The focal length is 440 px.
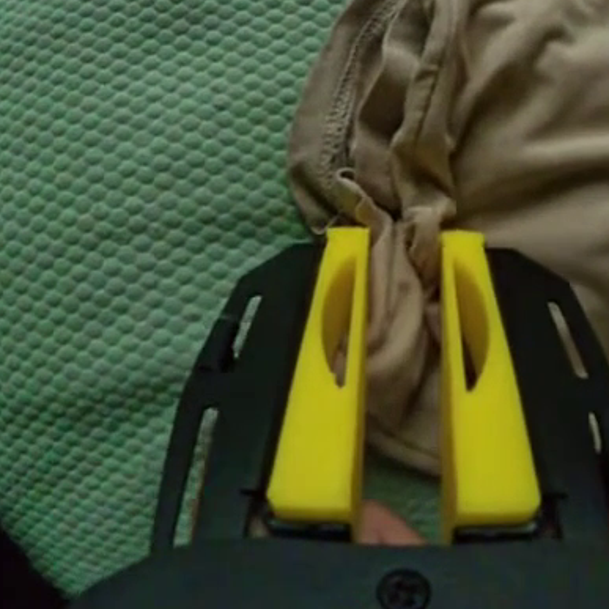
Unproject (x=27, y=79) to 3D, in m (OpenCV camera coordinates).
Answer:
(-0.138, -0.099, 0.177)

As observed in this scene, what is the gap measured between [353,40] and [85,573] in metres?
0.30

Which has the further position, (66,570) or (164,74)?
(66,570)

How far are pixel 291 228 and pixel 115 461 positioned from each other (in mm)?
133

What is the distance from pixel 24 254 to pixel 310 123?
0.14 m

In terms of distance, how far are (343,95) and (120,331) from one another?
0.14m

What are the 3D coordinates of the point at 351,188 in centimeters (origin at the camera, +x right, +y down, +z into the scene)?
(1.8, -4.7, 17.4)

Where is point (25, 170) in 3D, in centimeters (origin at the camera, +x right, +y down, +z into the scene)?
(-13.0, -5.6, 17.9)

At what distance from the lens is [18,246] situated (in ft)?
0.60

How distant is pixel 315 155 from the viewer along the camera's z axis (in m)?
0.18

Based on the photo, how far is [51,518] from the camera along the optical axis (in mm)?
202

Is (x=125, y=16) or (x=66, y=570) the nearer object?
(x=125, y=16)

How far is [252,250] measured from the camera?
0.18 m

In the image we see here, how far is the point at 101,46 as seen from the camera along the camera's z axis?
177 millimetres

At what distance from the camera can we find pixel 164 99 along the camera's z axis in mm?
179

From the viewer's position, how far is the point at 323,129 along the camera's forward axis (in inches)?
6.92

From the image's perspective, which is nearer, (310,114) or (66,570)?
(310,114)

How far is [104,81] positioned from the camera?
178 mm

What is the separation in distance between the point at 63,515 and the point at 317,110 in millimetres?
229

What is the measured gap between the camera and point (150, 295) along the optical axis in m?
0.18
